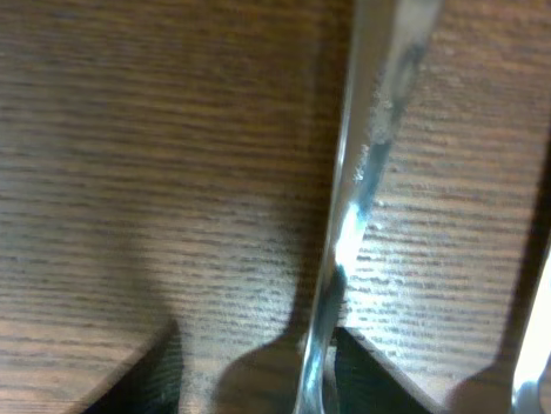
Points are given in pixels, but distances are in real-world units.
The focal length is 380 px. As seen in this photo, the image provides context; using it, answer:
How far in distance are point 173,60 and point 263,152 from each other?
2.4 cm

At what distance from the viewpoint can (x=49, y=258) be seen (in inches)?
3.16

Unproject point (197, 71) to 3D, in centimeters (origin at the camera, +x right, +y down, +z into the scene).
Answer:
(-1.4, -2.4, 6.8)

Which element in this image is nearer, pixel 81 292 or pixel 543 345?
pixel 81 292

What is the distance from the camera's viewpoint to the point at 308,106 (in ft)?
0.237

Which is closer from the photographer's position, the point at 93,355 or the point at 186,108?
the point at 186,108

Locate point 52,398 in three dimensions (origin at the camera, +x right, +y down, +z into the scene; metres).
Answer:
(-0.060, 0.051, 0.099)

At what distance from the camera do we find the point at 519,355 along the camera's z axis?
109mm

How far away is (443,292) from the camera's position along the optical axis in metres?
0.097

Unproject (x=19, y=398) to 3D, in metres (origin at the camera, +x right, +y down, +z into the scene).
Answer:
(-0.068, 0.051, 0.097)

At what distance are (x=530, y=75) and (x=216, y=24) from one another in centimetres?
6.0

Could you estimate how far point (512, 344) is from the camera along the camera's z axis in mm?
109

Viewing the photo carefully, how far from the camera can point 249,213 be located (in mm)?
81

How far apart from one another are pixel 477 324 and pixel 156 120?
0.095 m

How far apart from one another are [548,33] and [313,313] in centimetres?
7.5

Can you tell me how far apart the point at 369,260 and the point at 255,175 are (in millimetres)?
34

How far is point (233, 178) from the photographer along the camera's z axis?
0.253 feet

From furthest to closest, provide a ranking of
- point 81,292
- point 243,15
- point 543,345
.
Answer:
point 543,345
point 81,292
point 243,15

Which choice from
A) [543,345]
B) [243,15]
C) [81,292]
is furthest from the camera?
[543,345]

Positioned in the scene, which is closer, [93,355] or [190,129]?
[190,129]

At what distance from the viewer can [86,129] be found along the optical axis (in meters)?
0.069

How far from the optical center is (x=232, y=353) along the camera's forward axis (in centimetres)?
9.9

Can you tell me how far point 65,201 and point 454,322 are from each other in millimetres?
99
